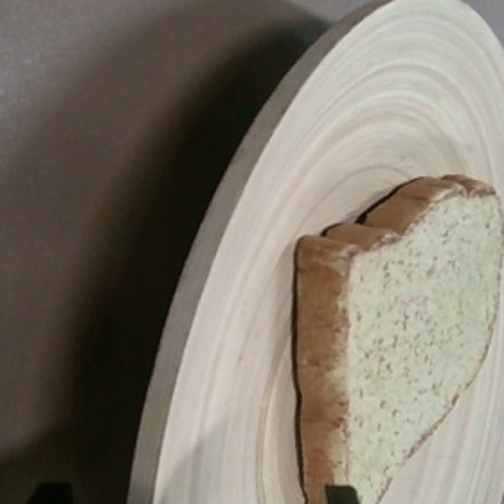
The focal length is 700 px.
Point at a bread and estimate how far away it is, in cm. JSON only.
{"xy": [396, 290], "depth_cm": 25.1}
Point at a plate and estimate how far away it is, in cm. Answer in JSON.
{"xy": [404, 94], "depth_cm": 24.5}
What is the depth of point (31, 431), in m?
0.17
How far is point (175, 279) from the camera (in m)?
0.21
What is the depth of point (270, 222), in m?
0.19
